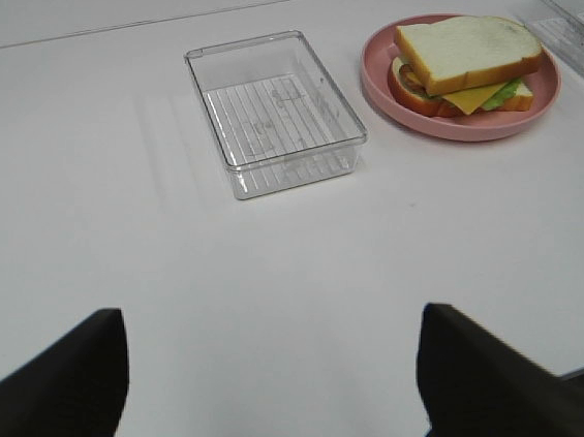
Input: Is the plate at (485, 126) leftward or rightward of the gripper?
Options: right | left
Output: right
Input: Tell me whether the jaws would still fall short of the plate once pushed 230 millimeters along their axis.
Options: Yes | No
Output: Yes
